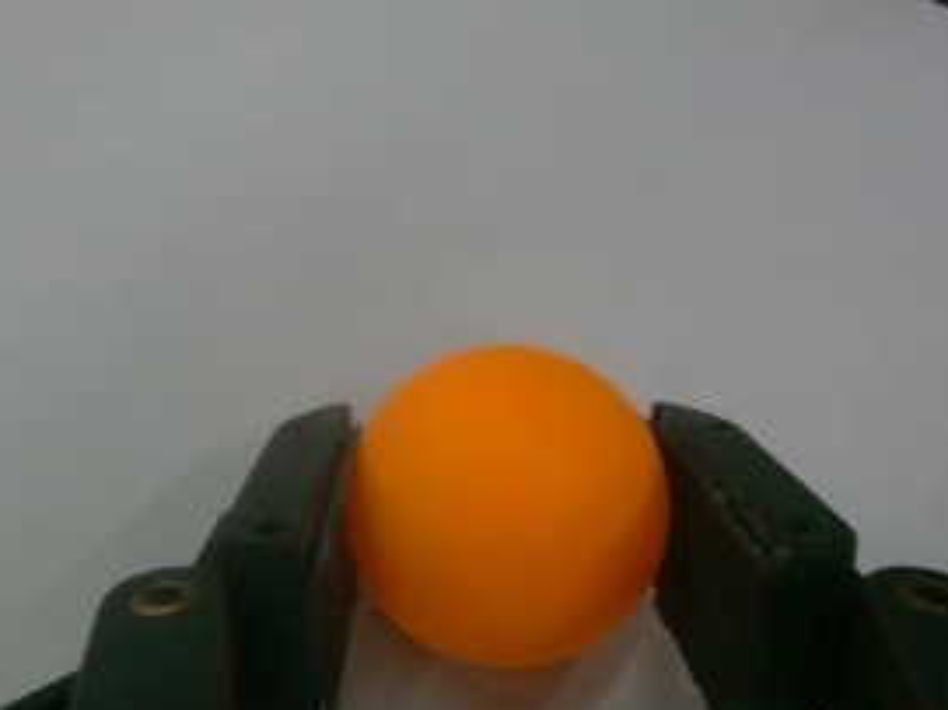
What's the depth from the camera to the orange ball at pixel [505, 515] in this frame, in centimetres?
~7.0 cm.
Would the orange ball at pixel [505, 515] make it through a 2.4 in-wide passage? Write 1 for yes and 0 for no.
1
